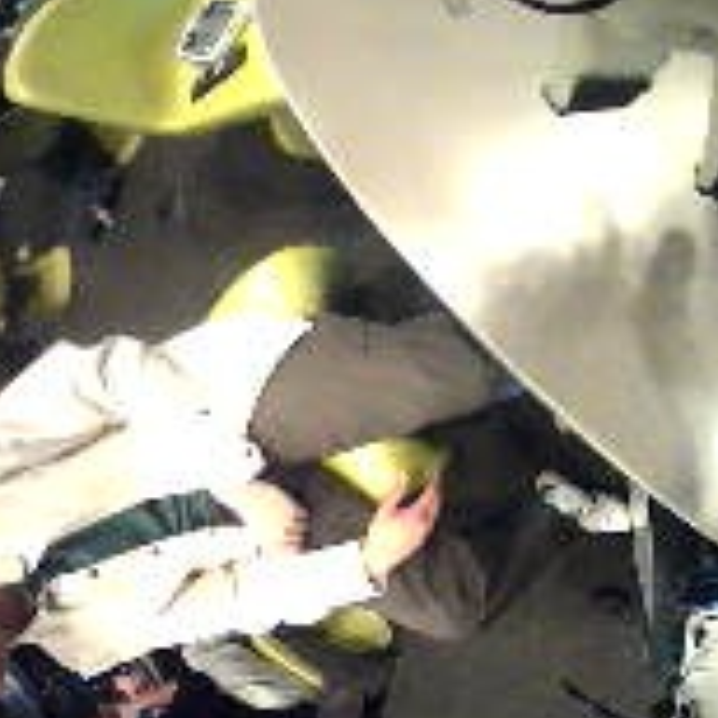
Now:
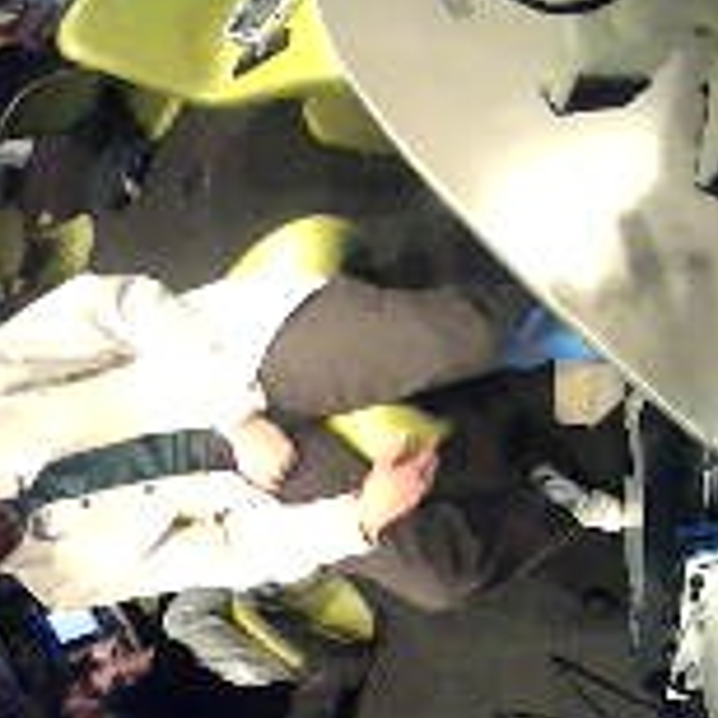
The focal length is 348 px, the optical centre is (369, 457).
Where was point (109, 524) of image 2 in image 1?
[120, 588]
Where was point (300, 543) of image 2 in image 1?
[310, 593]
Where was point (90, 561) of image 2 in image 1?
[106, 625]
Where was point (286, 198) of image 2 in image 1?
[264, 216]
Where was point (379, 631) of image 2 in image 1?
[395, 642]
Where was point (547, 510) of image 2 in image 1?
[553, 522]
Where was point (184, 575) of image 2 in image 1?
[199, 628]
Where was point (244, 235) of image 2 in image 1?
[224, 258]
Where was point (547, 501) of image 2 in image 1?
[552, 511]
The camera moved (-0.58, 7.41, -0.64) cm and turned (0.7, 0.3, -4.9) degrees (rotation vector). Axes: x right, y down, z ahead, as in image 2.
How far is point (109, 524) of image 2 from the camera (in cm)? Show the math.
Match in image 1: (120, 588)
Lens distortion: too large to triangulate
Depth ≈ 45.0 cm
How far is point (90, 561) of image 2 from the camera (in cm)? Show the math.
Match in image 1: (106, 625)
Lens distortion: too large to triangulate
Depth ≈ 43.2 cm
